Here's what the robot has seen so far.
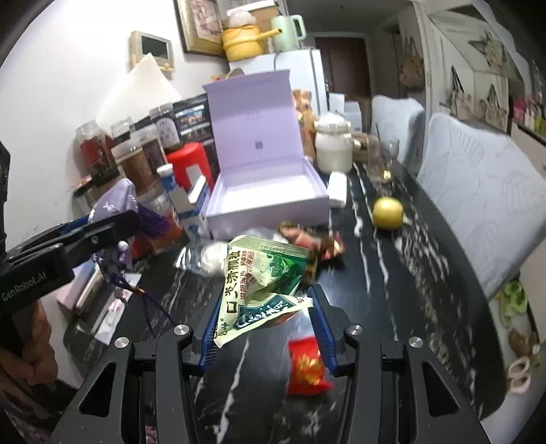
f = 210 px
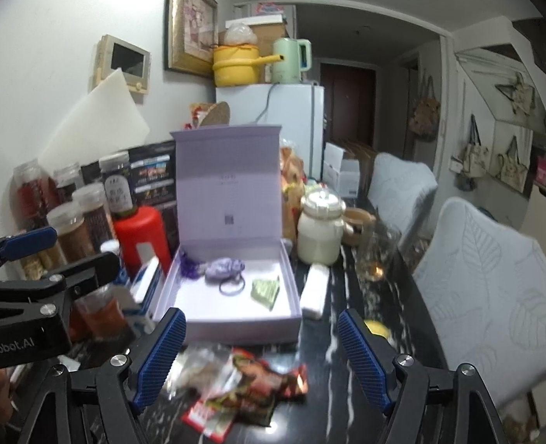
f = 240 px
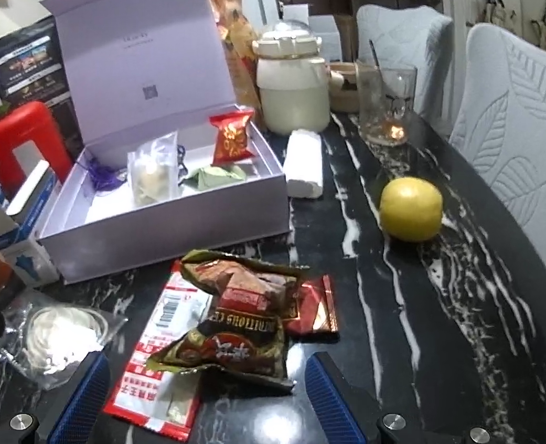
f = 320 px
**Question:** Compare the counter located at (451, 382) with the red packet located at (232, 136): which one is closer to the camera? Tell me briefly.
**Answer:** It looks like the counter is nearer.

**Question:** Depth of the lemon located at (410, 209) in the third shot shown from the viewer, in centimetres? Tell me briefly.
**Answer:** It's about 24.2 cm away.

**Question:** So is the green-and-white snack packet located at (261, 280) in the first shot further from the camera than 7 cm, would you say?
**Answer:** yes

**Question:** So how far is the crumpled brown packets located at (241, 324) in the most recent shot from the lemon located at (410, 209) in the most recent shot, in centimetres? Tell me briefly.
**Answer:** ~16.3 cm

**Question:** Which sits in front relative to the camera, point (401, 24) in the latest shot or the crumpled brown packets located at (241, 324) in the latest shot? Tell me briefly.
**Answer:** Closer: the crumpled brown packets located at (241, 324) in the latest shot

